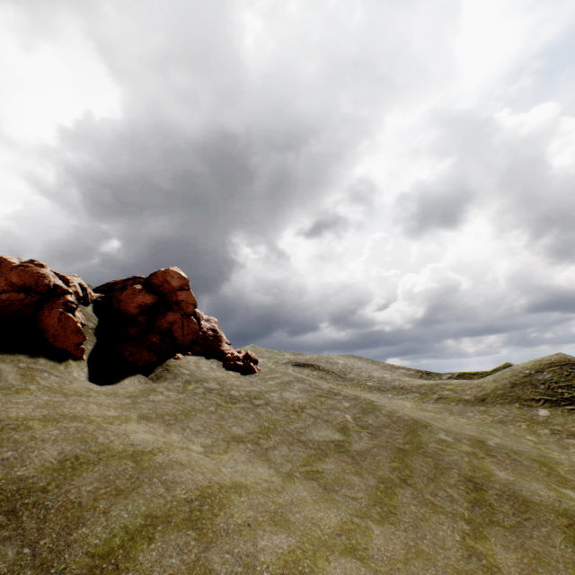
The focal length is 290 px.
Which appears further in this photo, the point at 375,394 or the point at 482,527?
the point at 375,394

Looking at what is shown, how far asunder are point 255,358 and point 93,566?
20.2 metres

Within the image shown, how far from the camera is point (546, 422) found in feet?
78.3

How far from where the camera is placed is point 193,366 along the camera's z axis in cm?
2267

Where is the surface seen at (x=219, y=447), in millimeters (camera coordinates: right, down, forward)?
(-3001, 7095, 12719)

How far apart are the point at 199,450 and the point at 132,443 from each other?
2.81 meters

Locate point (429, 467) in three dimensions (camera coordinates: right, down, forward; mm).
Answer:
(6952, 8850, 14125)

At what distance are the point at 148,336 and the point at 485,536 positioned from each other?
23.0 metres

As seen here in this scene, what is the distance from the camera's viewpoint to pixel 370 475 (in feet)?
42.7

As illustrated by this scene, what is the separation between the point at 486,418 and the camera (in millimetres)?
25703

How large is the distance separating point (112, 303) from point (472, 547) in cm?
2694

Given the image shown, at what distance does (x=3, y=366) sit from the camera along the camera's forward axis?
13.4 meters

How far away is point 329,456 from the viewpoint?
551 inches

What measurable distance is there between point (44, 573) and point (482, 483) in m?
16.0

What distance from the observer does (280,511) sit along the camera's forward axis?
9.12m

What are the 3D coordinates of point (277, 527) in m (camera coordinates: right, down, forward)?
(-0.30, 6.89, 8.24)

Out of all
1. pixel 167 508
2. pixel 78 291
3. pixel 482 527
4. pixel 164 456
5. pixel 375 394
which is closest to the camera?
pixel 167 508

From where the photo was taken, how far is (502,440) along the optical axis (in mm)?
18875

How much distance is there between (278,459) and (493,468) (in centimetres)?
1120

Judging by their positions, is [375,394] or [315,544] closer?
[315,544]

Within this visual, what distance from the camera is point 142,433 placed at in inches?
451

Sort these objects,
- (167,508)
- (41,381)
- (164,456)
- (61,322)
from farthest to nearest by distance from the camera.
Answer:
(61,322) > (41,381) > (164,456) > (167,508)
